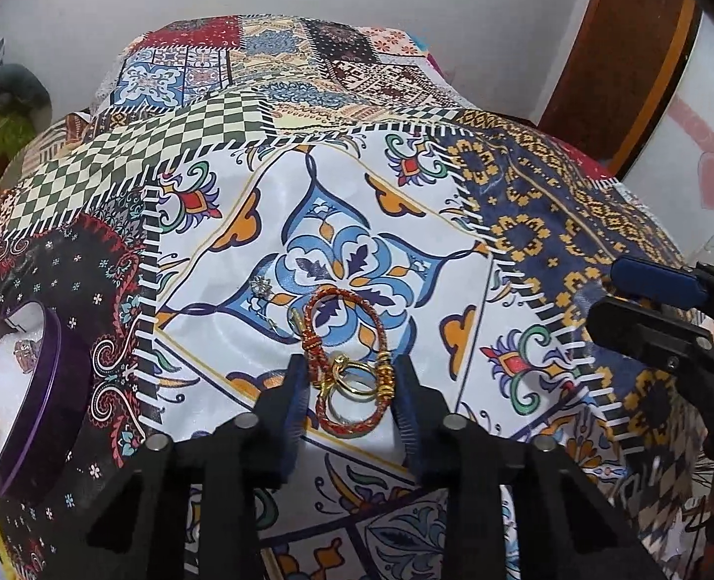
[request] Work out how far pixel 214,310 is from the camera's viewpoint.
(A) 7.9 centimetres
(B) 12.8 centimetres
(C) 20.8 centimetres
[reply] B
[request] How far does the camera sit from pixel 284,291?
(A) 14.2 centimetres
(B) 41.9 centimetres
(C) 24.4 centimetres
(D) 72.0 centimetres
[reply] A
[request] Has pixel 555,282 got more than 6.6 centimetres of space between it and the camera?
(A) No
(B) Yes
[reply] B
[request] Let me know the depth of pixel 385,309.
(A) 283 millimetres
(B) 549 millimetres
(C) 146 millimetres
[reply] C
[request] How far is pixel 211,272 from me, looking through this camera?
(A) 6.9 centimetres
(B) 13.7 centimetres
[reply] B
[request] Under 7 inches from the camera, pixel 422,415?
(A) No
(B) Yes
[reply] B
